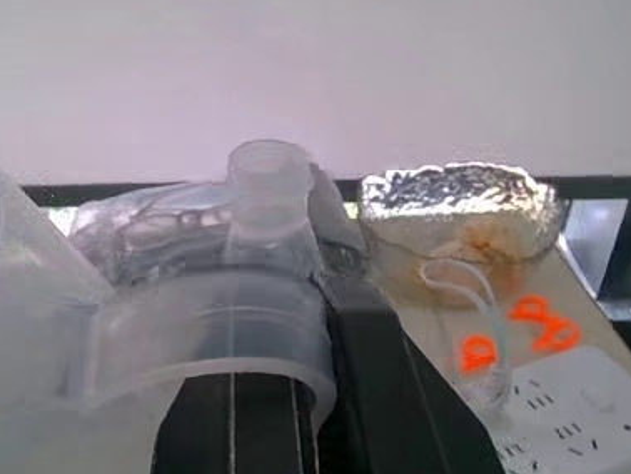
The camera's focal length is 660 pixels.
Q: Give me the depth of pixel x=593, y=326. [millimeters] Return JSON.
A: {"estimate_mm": 488}
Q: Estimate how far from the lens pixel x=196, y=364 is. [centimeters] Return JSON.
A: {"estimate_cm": 6.7}
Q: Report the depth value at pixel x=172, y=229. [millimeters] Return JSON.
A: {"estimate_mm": 556}
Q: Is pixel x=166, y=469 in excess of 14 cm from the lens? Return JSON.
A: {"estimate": false}
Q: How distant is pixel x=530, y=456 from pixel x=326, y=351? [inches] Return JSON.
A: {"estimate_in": 13.4}
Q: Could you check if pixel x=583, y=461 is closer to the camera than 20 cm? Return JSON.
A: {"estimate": false}
